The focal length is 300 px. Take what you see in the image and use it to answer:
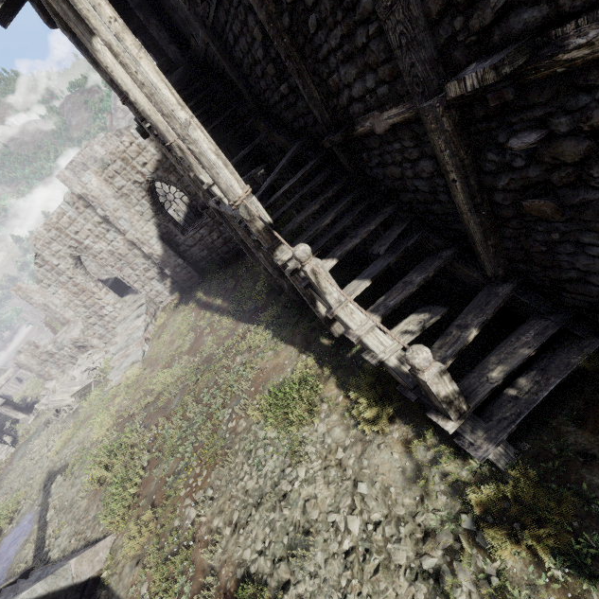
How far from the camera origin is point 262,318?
34.2 ft

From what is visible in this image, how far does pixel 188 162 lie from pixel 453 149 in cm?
562

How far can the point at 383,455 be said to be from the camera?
15.7 feet

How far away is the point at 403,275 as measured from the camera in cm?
750

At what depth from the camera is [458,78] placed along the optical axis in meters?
2.59

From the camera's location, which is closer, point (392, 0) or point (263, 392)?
point (392, 0)

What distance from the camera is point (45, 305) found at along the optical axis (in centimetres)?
2408

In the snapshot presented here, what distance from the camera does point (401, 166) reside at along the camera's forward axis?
4.64 metres

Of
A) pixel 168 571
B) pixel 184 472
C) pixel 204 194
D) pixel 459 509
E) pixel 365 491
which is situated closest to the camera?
pixel 459 509

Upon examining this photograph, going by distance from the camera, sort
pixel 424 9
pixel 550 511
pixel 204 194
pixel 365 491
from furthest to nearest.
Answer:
pixel 204 194, pixel 365 491, pixel 550 511, pixel 424 9

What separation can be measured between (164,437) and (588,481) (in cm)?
948

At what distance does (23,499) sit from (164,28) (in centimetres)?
1771

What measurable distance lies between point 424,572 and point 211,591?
11.7ft

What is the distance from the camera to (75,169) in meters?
32.9

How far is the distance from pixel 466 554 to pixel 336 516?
1787 mm

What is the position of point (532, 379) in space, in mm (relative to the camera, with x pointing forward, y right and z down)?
(4021, 3076, 1065)

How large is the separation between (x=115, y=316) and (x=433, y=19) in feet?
70.5

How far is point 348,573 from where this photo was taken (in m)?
3.98

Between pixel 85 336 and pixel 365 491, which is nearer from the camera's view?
pixel 365 491

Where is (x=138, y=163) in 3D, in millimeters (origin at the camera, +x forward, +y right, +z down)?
(14445, -7705, -6518)

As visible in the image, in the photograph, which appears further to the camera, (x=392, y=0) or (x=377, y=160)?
(x=377, y=160)

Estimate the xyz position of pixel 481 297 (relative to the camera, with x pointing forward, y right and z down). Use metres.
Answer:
(4.60, 2.75, -0.03)

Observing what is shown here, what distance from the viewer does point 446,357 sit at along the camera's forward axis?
4.41 metres
